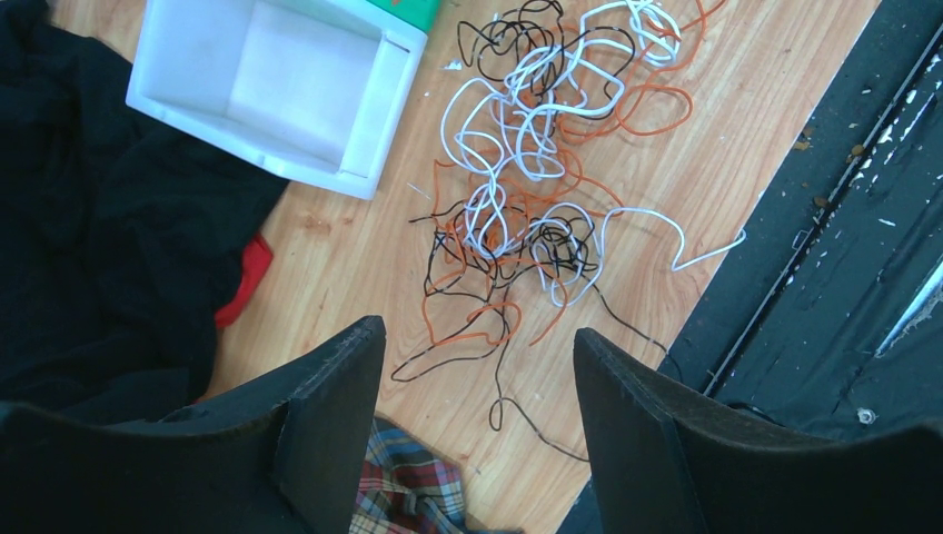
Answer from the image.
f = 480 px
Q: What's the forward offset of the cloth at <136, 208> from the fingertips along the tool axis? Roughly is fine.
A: 8in
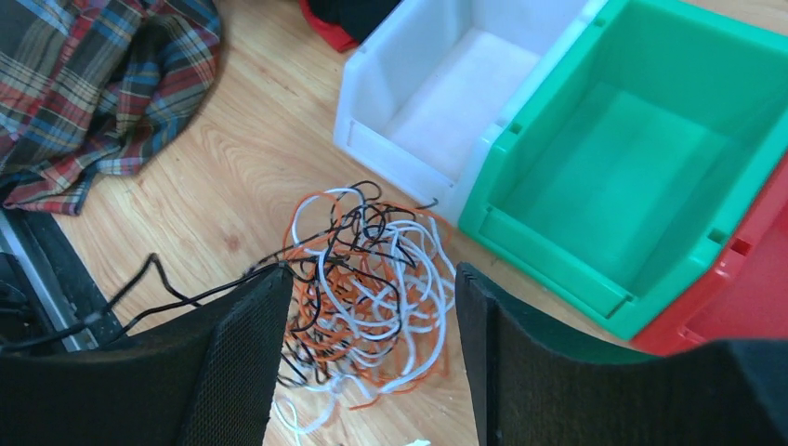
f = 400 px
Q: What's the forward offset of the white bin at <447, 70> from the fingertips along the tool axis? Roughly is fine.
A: 10in
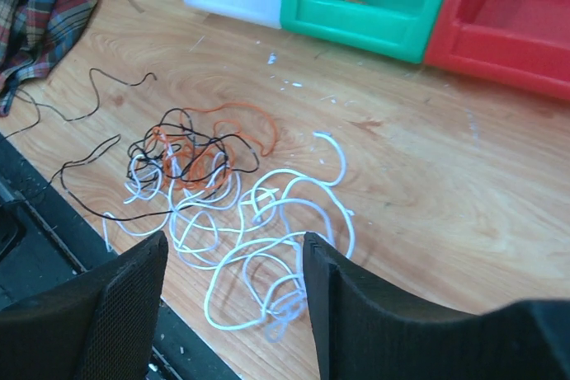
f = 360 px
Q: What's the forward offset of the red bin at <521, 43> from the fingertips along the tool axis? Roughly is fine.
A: 5in
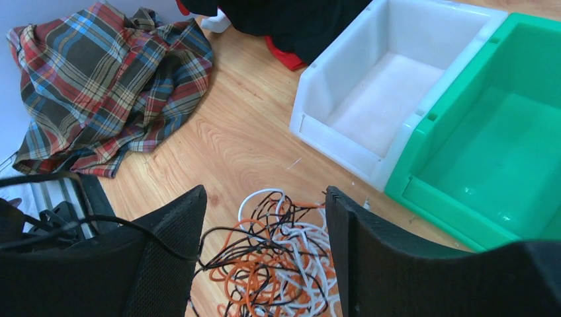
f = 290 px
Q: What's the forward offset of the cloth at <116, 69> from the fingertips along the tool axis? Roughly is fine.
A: 10in
